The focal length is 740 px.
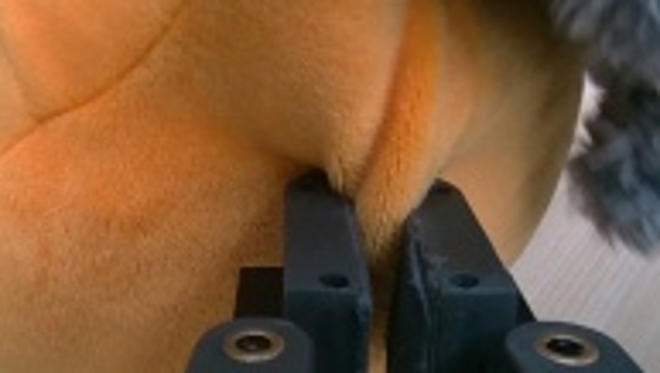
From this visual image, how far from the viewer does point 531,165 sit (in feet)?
0.410

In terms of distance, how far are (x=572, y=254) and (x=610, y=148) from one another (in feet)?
0.458

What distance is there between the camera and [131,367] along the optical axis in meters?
0.111

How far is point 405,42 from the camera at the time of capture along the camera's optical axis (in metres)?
0.099

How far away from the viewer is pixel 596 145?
10.9 centimetres

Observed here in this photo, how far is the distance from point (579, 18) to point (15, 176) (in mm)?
87

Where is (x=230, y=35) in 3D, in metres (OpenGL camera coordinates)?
(-0.014, 0.021, -0.105)

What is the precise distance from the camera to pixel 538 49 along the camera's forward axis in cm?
12.0

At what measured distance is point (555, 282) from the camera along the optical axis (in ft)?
0.749

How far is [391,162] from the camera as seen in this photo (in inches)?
3.57

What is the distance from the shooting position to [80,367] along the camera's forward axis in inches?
4.46

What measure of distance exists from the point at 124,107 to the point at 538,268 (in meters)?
0.155

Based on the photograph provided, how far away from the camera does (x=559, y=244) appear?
24.0cm

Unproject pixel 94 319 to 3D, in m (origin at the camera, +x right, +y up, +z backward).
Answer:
(-0.035, -0.020, -0.110)

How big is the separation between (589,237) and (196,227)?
178 millimetres

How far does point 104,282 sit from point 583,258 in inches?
6.86

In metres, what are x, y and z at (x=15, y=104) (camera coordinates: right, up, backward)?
(-0.051, 0.013, -0.119)
